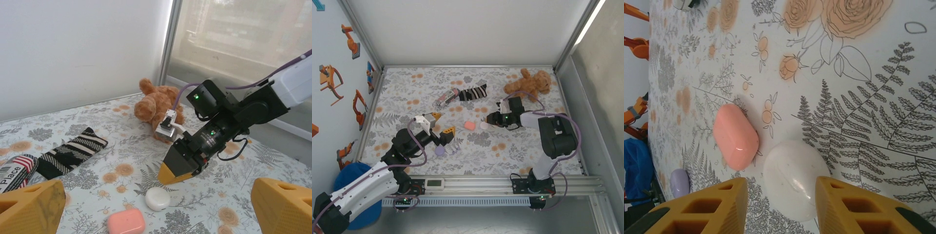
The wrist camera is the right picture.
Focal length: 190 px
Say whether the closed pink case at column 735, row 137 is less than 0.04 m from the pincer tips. no
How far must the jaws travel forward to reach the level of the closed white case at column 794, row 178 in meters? 0.015 m
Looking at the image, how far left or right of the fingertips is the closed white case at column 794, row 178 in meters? right: 0.008 m
